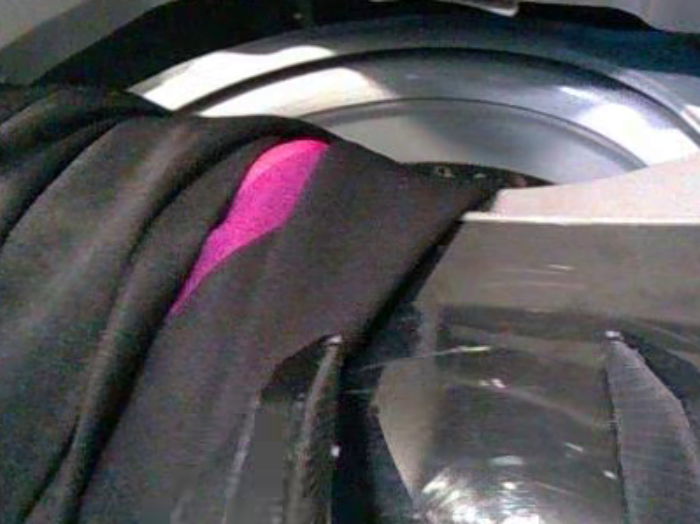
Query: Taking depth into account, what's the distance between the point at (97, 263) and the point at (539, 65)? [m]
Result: 0.370 metres
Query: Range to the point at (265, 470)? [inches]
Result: 2.8 inches
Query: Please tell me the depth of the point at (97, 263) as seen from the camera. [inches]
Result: 5.5 inches
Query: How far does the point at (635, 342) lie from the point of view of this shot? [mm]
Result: 98 millimetres
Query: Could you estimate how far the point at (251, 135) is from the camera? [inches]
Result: 6.4 inches
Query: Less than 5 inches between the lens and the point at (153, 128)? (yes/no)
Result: no
